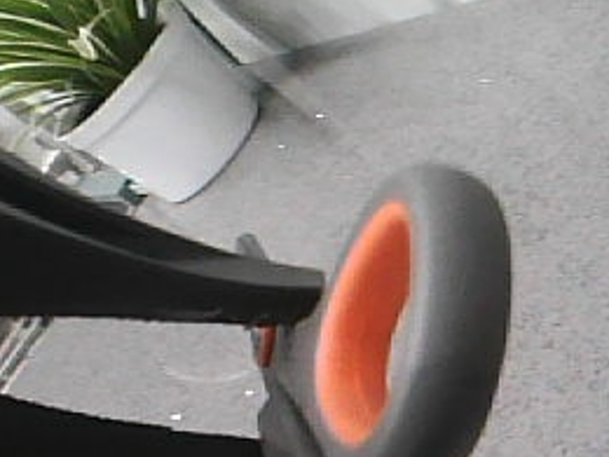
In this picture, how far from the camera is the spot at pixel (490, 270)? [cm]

12.1 centimetres

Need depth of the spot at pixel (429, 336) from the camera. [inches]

4.7 inches

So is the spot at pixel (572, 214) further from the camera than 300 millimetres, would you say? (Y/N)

Y

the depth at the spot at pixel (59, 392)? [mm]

1080 millimetres

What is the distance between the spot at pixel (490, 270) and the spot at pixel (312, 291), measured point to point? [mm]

82 millimetres

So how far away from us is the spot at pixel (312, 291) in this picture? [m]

0.201 metres

